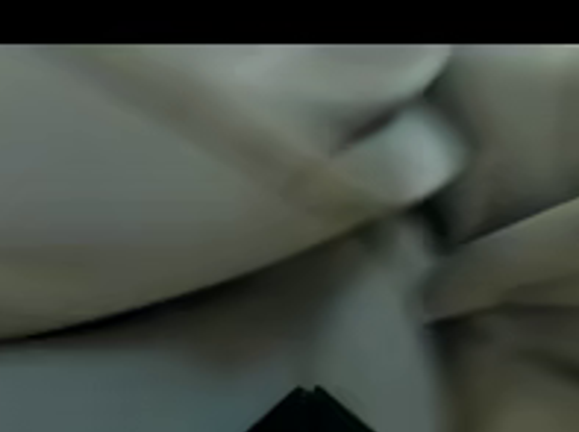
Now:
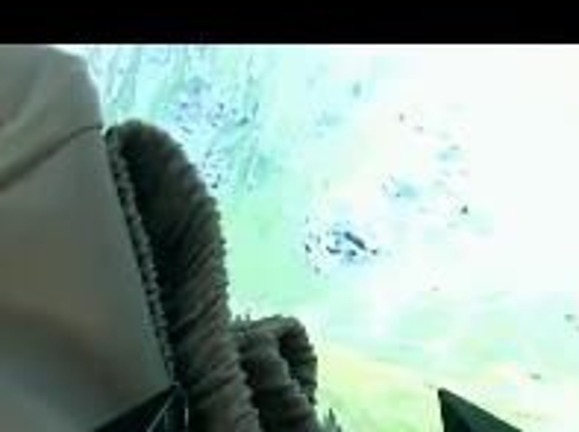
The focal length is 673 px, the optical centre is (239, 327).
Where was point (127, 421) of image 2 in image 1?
on the gripper
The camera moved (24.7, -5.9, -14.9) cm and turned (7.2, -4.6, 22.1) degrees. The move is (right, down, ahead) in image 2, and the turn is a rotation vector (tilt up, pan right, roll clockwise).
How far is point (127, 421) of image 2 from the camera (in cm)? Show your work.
In image 1: it moves with the camera, so can't triangulate
Depth by eye: about 14.3 cm
